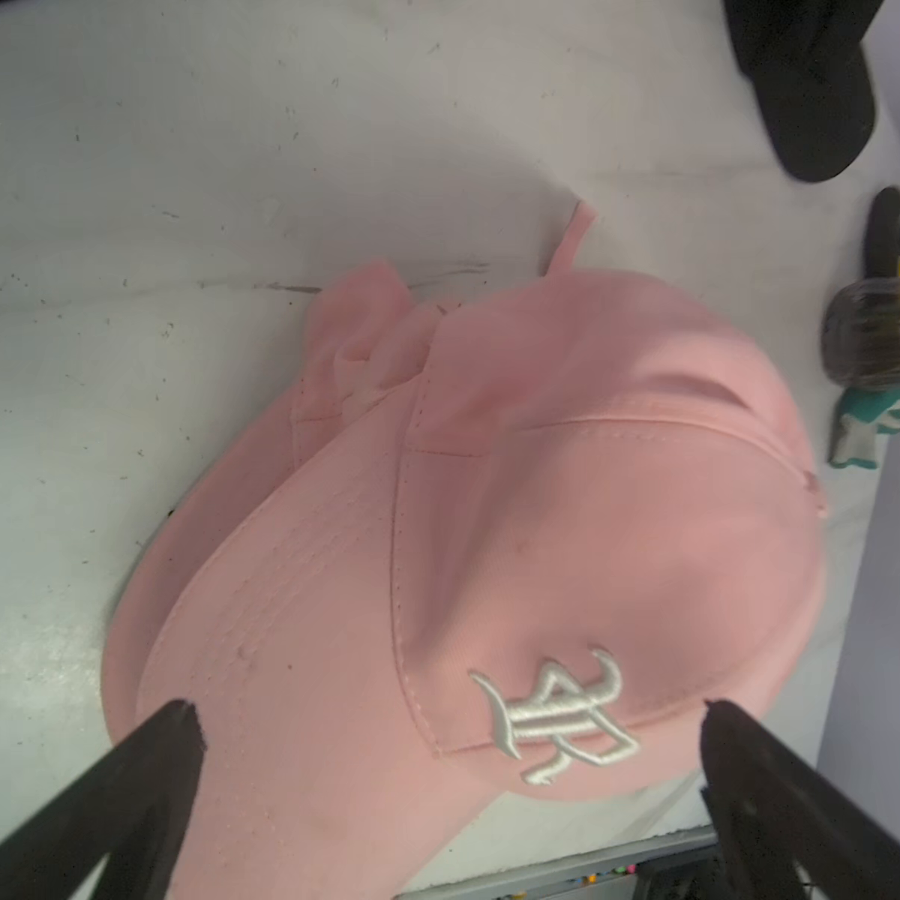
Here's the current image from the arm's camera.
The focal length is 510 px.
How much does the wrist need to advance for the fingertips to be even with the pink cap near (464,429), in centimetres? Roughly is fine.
8 centimetres.

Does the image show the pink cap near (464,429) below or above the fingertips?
Above.

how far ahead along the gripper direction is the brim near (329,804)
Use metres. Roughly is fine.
0.03 metres.

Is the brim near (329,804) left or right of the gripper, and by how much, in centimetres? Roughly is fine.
4 centimetres left.

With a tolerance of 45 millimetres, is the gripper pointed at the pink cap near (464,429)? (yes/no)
Yes.

